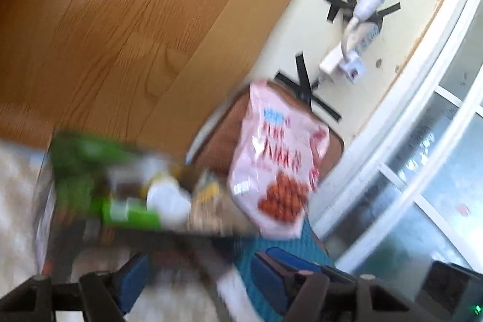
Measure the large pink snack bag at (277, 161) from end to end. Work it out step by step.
Physical size ≈ 21.1 cm
Opposite edges: (261, 232), (291, 107)
Size in pixels = √((291 − 261)² + (232 − 107)²) = 129 px
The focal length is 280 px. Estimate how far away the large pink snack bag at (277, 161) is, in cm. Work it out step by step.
Depth = focal length × physical size / size in pixels = 280 × 21.1 / 129 = 45.8 cm
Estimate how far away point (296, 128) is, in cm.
44.4
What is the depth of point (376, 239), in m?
0.56
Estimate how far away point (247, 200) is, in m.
0.43
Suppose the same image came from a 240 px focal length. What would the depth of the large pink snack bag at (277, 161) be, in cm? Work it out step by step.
Depth = focal length × physical size / size in pixels = 240 × 21.1 / 129 = 39.3 cm
